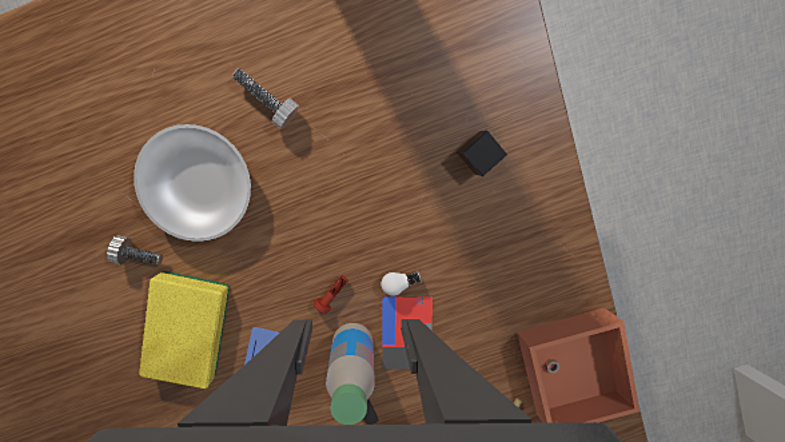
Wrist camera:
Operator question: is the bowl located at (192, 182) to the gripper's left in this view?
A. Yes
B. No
A.

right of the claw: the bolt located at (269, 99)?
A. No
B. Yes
A.

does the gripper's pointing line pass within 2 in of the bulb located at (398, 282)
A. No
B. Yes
A.

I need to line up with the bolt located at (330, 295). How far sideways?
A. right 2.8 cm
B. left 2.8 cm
B.

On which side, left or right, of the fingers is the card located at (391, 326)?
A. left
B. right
B.

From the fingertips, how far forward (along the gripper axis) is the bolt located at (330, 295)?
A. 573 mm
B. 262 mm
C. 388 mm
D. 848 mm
B.

